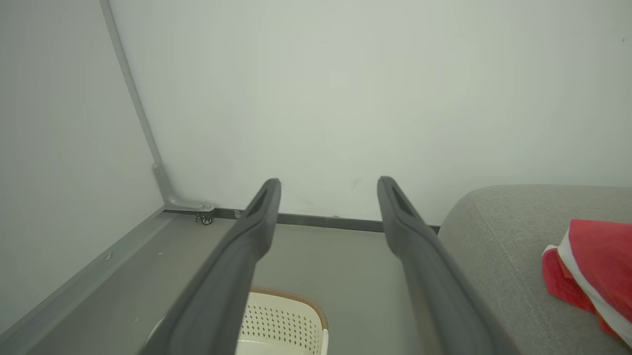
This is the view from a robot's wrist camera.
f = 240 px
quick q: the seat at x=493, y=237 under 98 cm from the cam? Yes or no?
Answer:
Yes
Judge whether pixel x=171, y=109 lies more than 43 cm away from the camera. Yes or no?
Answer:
Yes
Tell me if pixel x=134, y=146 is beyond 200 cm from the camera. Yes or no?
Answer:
No
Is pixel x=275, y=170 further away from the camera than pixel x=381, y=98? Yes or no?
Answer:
Yes
